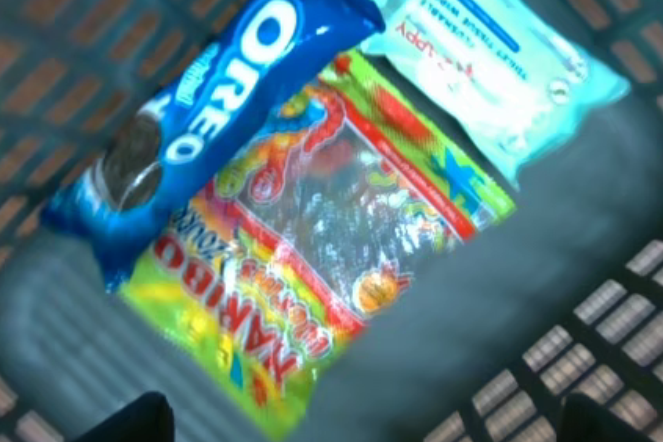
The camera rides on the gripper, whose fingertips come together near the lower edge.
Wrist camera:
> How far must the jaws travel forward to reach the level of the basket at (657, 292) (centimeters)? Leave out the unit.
13.2
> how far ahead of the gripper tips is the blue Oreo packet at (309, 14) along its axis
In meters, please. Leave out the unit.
0.179
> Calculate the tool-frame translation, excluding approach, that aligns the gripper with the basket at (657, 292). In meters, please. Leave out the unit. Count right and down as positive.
(0.140, 0.053)
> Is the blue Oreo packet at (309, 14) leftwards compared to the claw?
Yes
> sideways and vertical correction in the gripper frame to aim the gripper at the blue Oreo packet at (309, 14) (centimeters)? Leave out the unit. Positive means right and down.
(-2.2, -6.3)
